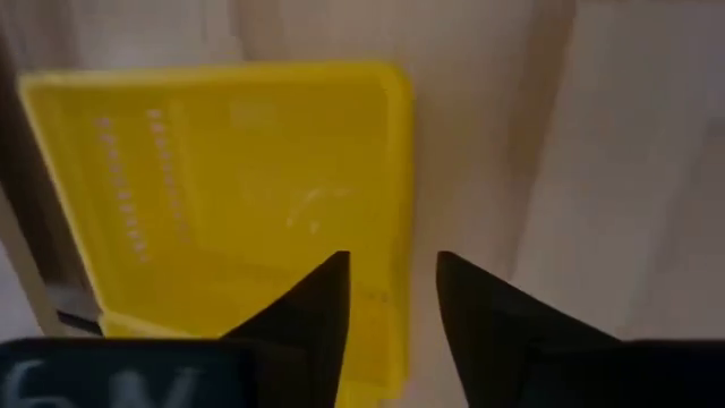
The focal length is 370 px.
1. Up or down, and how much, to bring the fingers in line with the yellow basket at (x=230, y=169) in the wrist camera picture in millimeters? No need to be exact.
Up by 9mm.
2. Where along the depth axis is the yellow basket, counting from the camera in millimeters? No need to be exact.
189mm.
